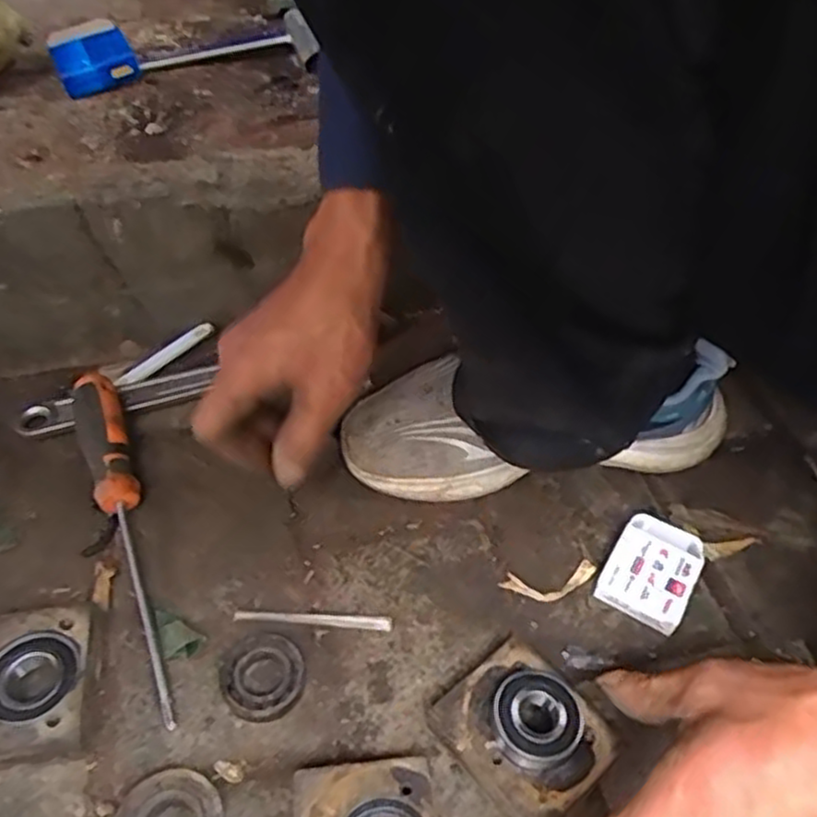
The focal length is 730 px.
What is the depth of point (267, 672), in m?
0.401
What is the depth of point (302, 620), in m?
0.435
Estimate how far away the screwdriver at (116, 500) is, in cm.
46.0
